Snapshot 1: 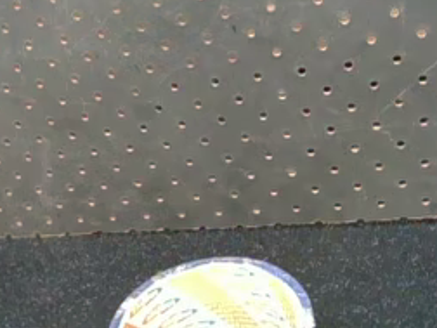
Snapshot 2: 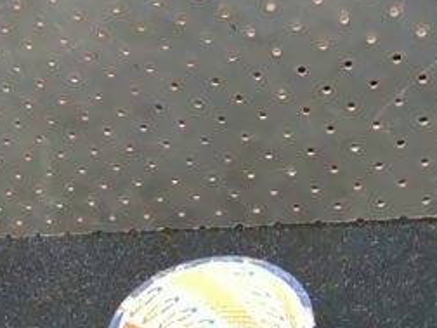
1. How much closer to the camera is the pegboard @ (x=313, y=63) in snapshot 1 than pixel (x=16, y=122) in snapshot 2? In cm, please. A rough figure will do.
5cm
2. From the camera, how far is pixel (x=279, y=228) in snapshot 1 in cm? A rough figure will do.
approximately 38cm
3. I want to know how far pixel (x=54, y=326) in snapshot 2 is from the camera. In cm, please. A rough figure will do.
approximately 33cm
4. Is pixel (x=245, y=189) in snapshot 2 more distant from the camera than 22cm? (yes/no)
yes
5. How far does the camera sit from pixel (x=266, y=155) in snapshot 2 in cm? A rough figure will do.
approximately 36cm
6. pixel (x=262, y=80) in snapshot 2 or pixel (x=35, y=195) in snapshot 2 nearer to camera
pixel (x=262, y=80) in snapshot 2
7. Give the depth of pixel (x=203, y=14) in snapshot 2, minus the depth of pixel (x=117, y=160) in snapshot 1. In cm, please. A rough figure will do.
-5cm
